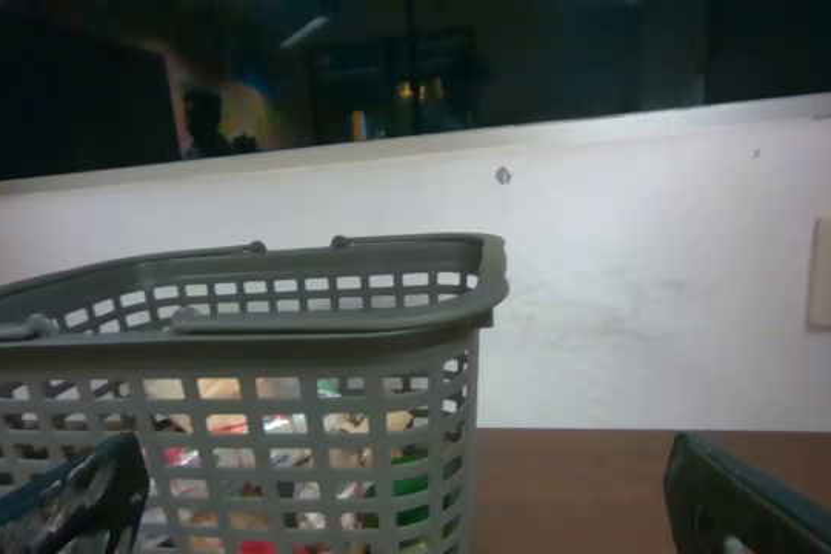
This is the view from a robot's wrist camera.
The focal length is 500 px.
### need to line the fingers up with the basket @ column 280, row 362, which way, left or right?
left

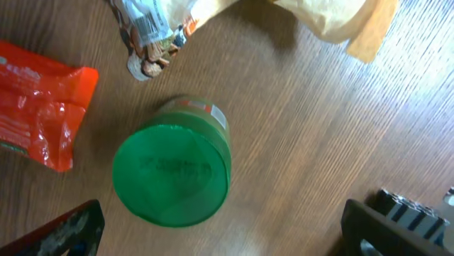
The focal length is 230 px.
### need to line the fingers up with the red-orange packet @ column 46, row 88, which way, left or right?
left

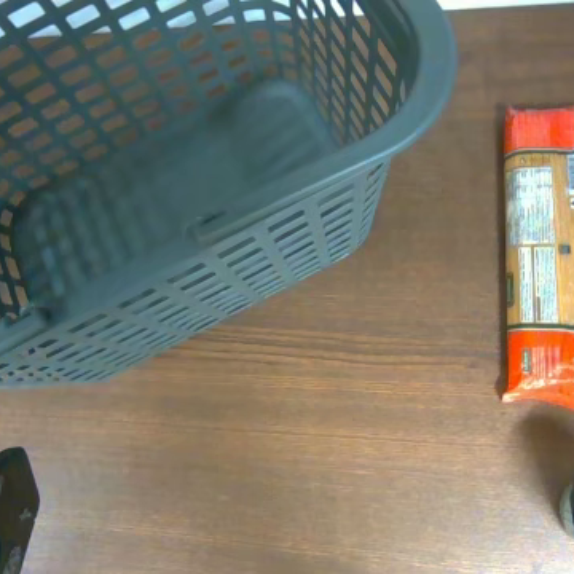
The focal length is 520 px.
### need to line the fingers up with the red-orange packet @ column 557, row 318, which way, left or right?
right

